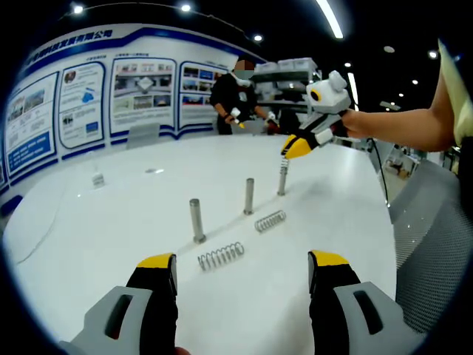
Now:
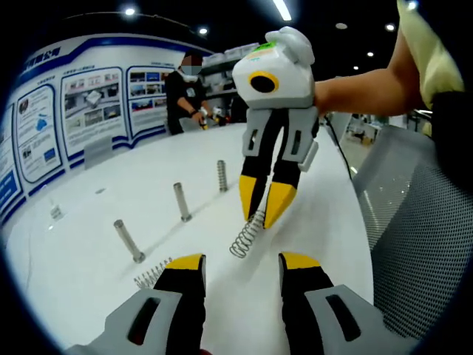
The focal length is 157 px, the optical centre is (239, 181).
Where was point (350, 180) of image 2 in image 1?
[387, 206]
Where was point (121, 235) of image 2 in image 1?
[193, 213]
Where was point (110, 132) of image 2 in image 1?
[158, 120]
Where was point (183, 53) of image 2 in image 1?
[236, 57]
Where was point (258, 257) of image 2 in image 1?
hidden
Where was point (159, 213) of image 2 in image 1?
[219, 203]
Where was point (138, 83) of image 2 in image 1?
[191, 79]
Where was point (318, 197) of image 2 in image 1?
[360, 216]
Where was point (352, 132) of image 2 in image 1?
[391, 162]
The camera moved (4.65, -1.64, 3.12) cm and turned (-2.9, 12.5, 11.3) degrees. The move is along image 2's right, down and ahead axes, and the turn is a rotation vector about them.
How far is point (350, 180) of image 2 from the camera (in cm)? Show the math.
Same point in image 1: (387, 206)
Lens distortion: too large to triangulate
Depth ≈ 29.7 cm
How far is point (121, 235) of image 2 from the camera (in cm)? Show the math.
Same point in image 1: (193, 213)
Lens distortion: too large to triangulate
Depth ≈ 12.6 cm
